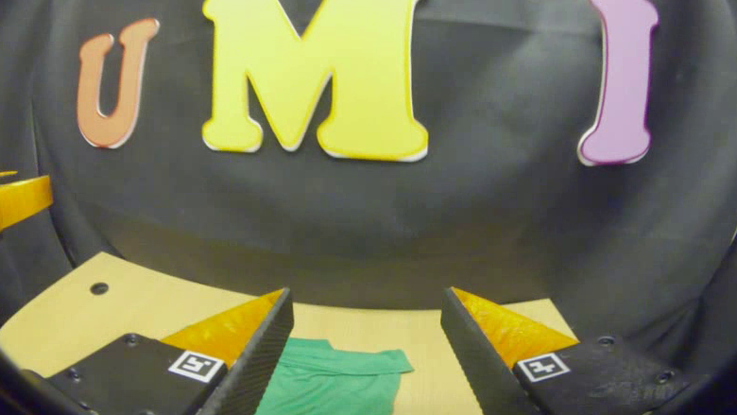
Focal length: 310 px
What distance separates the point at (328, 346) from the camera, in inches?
The point at (328, 346) is at a depth of 19 in.
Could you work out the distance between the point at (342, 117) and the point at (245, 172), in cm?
Measured in 3D, the distance from the point at (342, 117) to the point at (245, 172) is 18 cm.
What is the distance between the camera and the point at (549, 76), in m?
The point at (549, 76) is at a depth of 0.31 m.
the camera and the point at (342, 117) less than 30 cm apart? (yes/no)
No
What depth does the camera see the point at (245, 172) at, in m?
The point at (245, 172) is at a depth of 0.43 m.
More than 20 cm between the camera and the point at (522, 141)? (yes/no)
Yes
